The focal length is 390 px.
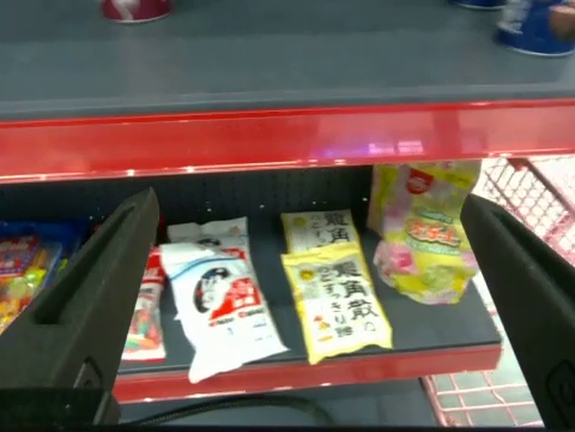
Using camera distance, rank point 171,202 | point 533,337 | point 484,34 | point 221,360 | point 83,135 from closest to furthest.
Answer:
point 533,337, point 83,135, point 484,34, point 221,360, point 171,202

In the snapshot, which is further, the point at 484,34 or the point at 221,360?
the point at 221,360

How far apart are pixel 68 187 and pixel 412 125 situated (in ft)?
1.96

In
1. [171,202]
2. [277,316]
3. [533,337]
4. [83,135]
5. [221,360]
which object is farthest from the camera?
[171,202]

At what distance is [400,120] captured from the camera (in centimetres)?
27.0

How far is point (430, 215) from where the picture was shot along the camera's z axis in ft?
1.84

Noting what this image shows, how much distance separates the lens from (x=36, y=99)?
0.869 feet

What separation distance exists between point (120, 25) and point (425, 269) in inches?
19.72

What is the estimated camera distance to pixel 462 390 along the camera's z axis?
35.53 inches

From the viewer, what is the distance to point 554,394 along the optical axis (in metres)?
0.08

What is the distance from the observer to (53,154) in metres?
0.26

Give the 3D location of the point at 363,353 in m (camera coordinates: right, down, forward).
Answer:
(0.110, 0.199, 0.566)

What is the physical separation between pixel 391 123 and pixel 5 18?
0.40m

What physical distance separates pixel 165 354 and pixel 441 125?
1.555 feet

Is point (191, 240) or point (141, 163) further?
point (191, 240)

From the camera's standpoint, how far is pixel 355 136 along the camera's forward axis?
0.888ft

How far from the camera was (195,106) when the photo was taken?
0.26 m

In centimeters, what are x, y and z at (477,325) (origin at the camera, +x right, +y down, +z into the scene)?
(29.5, 17.1, 61.0)

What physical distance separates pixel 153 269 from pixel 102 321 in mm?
565

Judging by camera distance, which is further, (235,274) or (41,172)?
(235,274)

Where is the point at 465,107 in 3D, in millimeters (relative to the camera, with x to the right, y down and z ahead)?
(122, -74, 272)

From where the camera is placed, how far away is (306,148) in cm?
27.0

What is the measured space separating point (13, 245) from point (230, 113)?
1.900 ft
